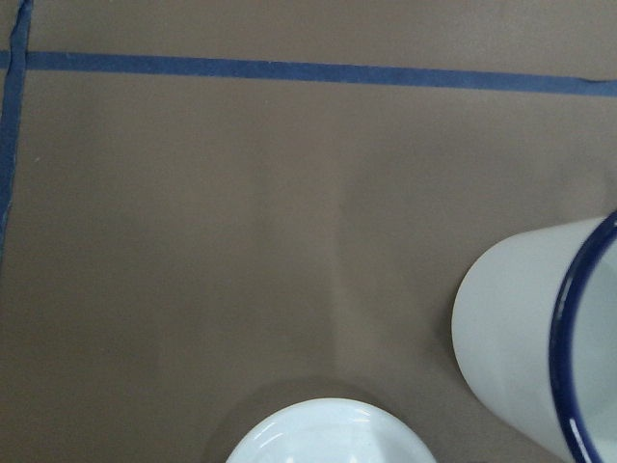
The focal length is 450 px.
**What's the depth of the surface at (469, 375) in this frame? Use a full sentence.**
The estimated depth of the surface at (469, 375) from the camera is 206 mm.

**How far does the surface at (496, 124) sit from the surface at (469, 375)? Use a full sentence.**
The 3D distance between the surface at (469, 375) and the surface at (496, 124) comes to 126 mm.

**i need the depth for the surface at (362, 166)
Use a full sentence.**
The camera is separated from the surface at (362, 166) by 225 mm.

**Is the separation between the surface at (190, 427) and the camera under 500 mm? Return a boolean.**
True

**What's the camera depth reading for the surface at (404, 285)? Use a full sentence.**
The distance from the camera to the surface at (404, 285) is 221 mm.

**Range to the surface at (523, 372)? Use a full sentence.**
From the lens, the surface at (523, 372) is about 153 mm away.

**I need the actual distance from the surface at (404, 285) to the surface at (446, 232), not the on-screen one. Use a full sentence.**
The straight-line distance between the surface at (404, 285) and the surface at (446, 232) is 34 mm.

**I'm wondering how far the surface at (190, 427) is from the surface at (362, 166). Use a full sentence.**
Measured point to point, the surface at (362, 166) and the surface at (190, 427) are 150 mm apart.

